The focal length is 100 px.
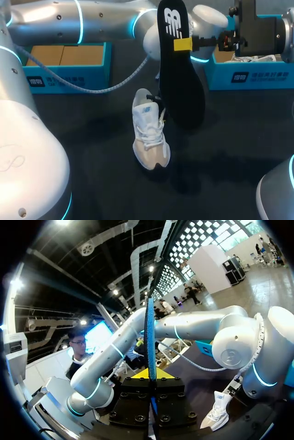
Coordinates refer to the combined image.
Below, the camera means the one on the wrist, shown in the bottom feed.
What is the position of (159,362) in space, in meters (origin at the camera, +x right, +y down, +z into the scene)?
(0.178, 0.863, 2.724)

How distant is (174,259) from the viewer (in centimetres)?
563.6

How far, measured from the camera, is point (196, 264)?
14.135ft

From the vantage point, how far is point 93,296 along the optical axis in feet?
17.789

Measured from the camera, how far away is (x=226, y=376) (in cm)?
40.4

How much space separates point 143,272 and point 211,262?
16.316ft

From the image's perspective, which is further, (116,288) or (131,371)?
(116,288)

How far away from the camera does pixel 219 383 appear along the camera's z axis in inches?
16.19

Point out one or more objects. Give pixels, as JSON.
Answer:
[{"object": "shoe", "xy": [219, 408]}, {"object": "insole", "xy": [150, 335]}]

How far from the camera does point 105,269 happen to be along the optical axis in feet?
13.959

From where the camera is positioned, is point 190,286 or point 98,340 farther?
point 190,286

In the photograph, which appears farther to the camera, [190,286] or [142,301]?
[142,301]

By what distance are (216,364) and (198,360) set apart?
0.201 metres

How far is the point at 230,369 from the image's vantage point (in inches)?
16.57

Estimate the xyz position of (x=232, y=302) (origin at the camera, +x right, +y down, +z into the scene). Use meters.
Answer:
(2.765, -1.057, 2.441)

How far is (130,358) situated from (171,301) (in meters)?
5.726

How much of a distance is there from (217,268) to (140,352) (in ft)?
18.386

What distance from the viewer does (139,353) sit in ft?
9.074
